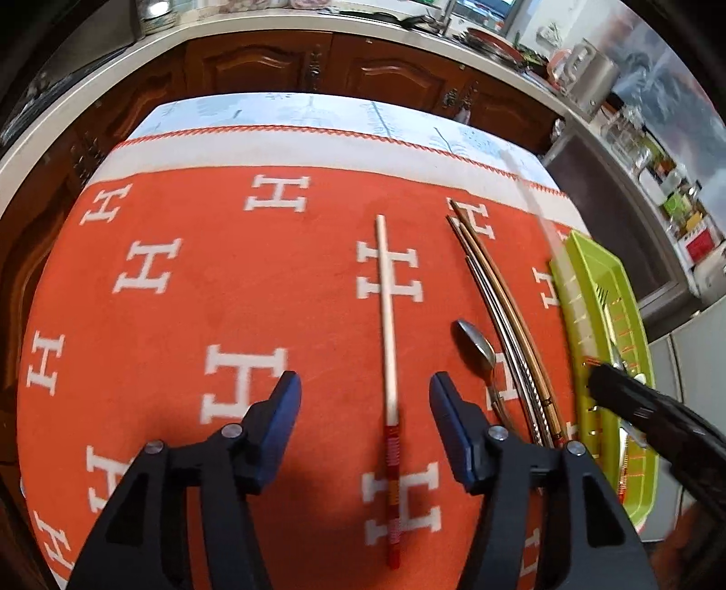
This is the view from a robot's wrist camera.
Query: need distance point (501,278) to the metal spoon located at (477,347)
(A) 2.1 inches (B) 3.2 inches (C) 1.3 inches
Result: B
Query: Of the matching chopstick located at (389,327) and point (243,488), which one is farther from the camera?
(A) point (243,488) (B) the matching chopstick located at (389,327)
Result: B
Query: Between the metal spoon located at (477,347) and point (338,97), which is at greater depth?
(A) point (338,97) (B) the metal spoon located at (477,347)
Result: A
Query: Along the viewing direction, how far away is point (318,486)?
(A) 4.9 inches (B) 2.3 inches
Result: A
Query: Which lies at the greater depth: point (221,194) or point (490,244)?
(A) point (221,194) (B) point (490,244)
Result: B
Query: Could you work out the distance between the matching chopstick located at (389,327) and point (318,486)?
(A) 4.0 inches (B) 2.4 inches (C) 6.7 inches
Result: A
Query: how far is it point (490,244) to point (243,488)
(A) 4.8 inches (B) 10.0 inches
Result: B
